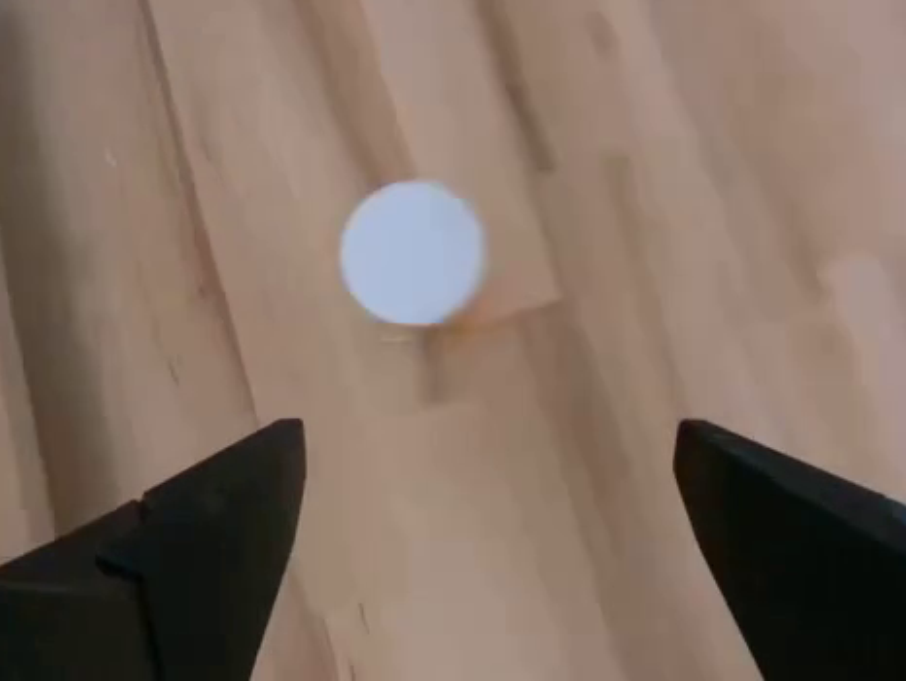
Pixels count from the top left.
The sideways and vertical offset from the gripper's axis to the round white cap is 1.8 cm left and 1.4 cm up.
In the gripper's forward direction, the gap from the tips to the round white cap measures 9.7 cm.
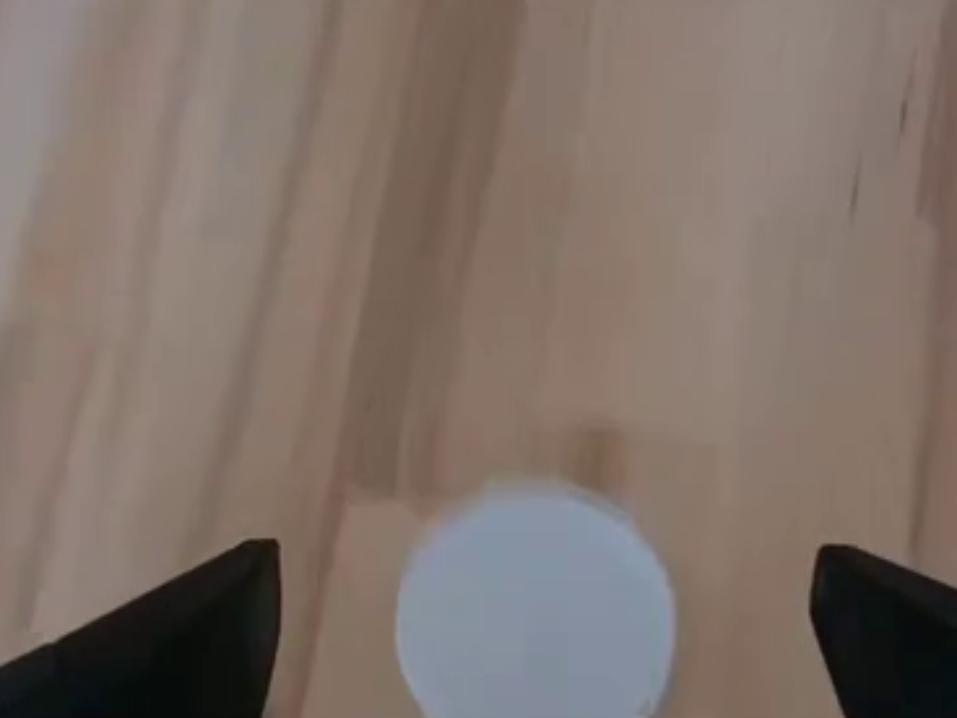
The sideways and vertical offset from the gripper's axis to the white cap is 0.2 cm left and 1.4 cm down.
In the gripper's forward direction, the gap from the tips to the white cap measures 2.2 cm.
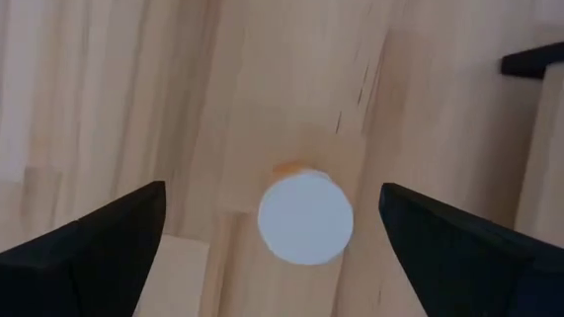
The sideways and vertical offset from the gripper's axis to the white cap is 1.5 cm right and 2.7 cm down.
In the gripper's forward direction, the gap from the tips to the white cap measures 3.3 cm.
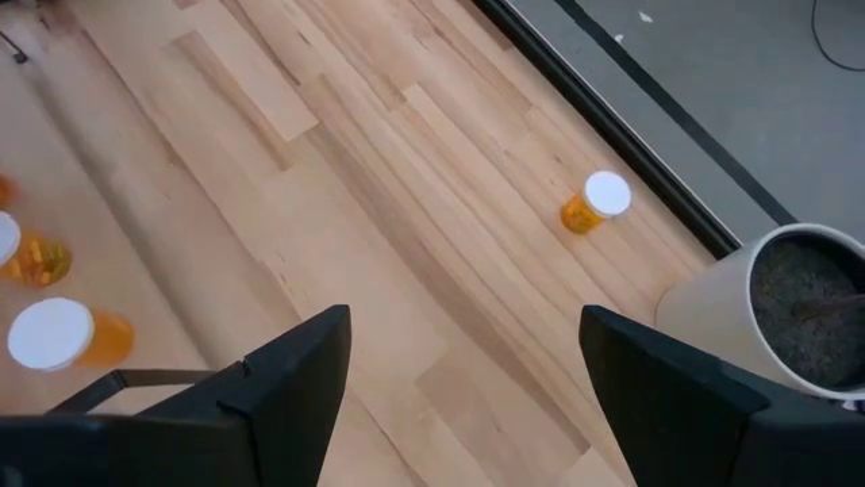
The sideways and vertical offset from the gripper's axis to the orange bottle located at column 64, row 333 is 24.8 cm left and 9.6 cm down.
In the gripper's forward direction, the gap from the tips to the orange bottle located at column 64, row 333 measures 14.7 cm.
